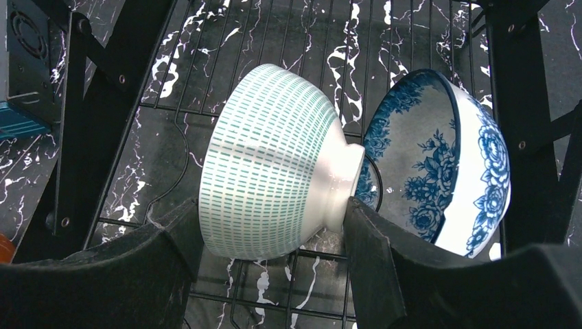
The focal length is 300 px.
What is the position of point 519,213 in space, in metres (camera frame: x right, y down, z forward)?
(0.147, 0.030, 0.190)

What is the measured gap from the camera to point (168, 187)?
0.233 metres

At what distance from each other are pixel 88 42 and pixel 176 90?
0.333 ft

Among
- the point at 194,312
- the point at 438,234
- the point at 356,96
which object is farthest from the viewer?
the point at 356,96

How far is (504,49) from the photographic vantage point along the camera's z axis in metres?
0.232

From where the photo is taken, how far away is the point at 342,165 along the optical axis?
0.138 m

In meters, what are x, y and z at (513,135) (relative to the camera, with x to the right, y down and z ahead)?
(0.156, -0.023, 0.206)

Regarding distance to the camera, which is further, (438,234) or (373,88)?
(373,88)

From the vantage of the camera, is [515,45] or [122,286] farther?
[515,45]

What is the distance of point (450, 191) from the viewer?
113 millimetres

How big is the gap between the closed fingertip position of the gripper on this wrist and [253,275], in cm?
9.2

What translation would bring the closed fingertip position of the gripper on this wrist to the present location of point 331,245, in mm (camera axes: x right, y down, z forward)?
(38, 41, 74)

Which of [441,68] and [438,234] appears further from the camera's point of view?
[441,68]

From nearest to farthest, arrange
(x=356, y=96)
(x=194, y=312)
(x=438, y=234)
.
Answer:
(x=438, y=234), (x=194, y=312), (x=356, y=96)

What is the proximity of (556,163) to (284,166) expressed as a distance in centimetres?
16.3

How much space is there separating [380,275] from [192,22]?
283 mm

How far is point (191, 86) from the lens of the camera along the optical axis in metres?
0.260

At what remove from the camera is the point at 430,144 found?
0.198 meters

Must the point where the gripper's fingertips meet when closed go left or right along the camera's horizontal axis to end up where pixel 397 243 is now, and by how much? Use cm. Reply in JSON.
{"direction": "right", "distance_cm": 3.8}

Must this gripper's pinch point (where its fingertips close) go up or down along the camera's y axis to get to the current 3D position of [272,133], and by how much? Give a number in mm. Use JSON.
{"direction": "up", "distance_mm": 31}

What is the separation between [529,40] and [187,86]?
10.45 inches

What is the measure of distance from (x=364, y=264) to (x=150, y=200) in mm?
181

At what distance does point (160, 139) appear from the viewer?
245 millimetres

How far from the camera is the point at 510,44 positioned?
22.5cm

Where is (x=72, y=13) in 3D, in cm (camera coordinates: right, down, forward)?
(-10.8, -7.6, 14.4)

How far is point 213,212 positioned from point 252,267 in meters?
0.111

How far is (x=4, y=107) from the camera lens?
0.205m
